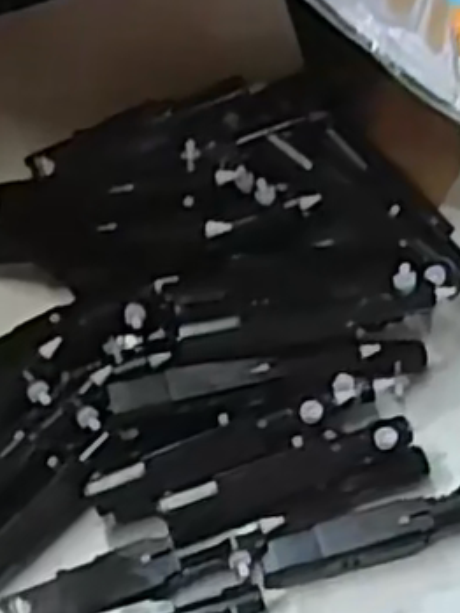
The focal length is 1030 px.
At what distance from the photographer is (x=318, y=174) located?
0.512 meters

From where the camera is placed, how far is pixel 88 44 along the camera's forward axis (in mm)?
598

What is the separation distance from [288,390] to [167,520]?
81mm

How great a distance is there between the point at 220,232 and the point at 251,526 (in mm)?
134

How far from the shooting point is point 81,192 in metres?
0.527

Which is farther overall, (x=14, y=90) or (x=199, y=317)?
(x=14, y=90)

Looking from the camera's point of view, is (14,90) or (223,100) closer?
(223,100)

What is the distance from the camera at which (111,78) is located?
0.593 m

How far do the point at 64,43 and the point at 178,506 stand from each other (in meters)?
0.288

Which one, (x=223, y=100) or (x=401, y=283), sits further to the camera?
(x=223, y=100)

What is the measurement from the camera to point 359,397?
0.478 metres

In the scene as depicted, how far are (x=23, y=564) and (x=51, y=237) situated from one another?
0.525 feet

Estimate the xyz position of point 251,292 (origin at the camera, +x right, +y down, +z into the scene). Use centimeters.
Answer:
(1.0, -0.6, 47.9)

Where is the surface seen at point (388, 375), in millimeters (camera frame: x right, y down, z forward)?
(78, 34, 503)

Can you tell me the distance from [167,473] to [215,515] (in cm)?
2.8

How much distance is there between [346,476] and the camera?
18.64 inches

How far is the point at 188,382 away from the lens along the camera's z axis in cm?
47.1

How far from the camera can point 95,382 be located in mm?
490

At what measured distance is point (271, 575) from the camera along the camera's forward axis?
45.9cm

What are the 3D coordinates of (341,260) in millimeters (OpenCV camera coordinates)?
(54, -22, 504)

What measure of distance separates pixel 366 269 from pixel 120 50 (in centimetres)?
20.1

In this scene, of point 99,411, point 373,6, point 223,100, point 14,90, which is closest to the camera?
point 373,6

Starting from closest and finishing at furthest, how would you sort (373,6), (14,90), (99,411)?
1. (373,6)
2. (99,411)
3. (14,90)
